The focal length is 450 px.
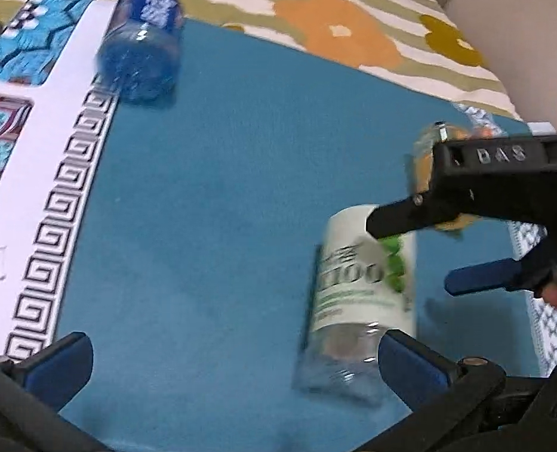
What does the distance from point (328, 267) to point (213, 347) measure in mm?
83

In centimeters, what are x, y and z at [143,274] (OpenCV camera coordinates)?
(-8.2, 2.9, 26.2)

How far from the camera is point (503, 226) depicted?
16.62 inches

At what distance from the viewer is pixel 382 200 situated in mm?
371

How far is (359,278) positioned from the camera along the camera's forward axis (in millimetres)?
247

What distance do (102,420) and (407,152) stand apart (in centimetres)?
35.2

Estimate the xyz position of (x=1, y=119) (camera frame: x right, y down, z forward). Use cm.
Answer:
(-20.2, -8.1, 27.6)

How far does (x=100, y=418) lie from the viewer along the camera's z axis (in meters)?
0.21

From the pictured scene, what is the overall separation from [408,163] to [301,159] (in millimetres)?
117

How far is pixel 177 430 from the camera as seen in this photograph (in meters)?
0.22

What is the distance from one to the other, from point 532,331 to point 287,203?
0.862ft

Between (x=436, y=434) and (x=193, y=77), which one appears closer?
(x=436, y=434)

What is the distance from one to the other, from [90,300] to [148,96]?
0.17 metres

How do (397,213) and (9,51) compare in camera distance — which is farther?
(9,51)

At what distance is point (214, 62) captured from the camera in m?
0.39

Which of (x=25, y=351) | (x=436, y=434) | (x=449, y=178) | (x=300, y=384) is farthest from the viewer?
(x=300, y=384)

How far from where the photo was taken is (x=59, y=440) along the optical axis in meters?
0.06

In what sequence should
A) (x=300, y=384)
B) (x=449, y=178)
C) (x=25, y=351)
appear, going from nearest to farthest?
(x=449, y=178) < (x=25, y=351) < (x=300, y=384)

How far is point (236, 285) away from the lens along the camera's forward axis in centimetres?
28.1

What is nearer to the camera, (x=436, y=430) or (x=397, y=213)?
(x=436, y=430)

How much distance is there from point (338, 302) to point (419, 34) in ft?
3.18

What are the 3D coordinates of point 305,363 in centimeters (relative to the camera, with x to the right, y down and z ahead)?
(1.8, 8.6, 27.0)

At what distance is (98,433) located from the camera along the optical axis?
203 mm
